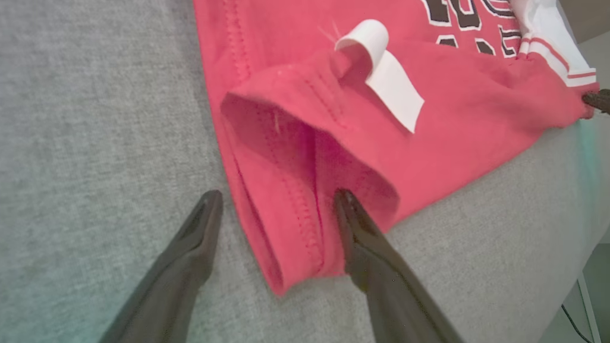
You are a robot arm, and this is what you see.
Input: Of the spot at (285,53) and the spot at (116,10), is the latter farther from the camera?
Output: no
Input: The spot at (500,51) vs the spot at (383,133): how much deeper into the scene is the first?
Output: About 9.3 cm.
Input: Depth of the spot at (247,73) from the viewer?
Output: It's about 10.8 cm away.
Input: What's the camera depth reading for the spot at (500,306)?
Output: Roughly 21.7 cm.
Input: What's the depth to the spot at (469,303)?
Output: About 19.5 cm.
